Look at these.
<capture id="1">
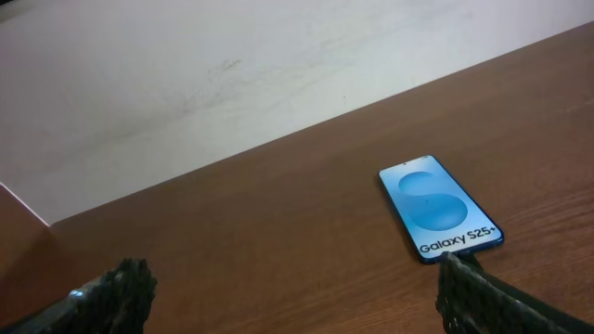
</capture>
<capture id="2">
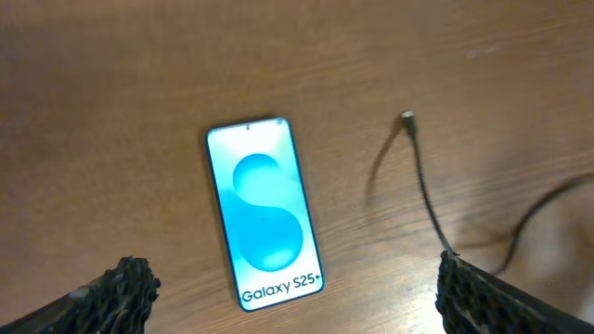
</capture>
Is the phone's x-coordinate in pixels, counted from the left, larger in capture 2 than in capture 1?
no
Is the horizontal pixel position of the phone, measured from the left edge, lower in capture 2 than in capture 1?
yes
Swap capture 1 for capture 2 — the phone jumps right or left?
left
